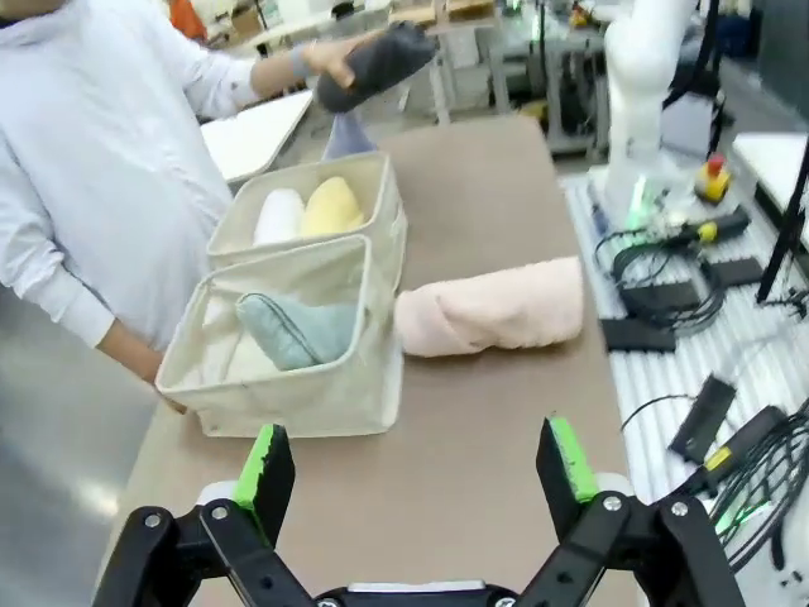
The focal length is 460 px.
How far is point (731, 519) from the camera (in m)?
0.448
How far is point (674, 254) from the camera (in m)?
0.804
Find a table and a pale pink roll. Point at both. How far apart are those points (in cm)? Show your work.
Table: at (506, 430), depth ≈ 50.8 cm
Pale pink roll: at (494, 306), depth ≈ 53.5 cm
Gap in the image plane ≈ 14.4 cm
Depth gap = 53.5 - 50.8 = 2.7 cm
Straight-line distance = √(gap in the image plane² + depth gap²) = √(14.4² + 2.7²) = 14.7 cm
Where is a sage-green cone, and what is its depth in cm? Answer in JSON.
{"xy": [297, 328], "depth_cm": 48.2}
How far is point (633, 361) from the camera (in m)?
0.681
